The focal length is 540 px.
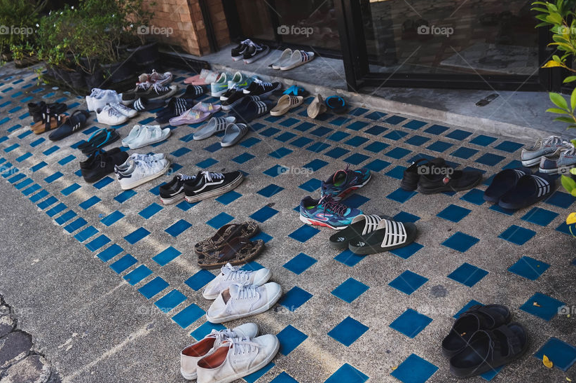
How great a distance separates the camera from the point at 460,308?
7.71 feet

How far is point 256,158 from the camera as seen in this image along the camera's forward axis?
13.3 feet

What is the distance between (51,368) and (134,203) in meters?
1.51

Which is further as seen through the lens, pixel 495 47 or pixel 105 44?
pixel 105 44

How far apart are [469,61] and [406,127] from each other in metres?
0.82

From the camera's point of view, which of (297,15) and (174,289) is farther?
(297,15)

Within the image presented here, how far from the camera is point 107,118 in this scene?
17.1ft

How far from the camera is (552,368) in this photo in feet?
6.55

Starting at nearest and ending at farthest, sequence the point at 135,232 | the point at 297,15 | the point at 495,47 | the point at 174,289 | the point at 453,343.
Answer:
the point at 453,343
the point at 174,289
the point at 135,232
the point at 495,47
the point at 297,15

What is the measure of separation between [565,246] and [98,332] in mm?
2301

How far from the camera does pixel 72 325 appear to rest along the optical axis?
2.77 metres

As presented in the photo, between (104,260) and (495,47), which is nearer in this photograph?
(104,260)

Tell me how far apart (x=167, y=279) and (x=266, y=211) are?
2.49ft

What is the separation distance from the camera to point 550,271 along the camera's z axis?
7.94ft

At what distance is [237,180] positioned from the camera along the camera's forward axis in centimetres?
372

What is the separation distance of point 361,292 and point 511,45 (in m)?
2.53

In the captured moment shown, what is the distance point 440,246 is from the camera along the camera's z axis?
276 cm

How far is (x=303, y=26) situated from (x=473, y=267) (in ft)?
12.6

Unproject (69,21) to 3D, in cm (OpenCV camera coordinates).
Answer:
(-235, -183, 572)

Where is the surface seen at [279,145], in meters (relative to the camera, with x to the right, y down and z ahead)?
(-0.06, -0.35, 4.15)

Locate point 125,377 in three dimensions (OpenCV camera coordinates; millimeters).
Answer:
(-724, 828, 2396)

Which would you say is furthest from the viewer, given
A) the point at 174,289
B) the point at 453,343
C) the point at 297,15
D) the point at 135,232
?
the point at 297,15

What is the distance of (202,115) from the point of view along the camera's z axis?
4.89 metres
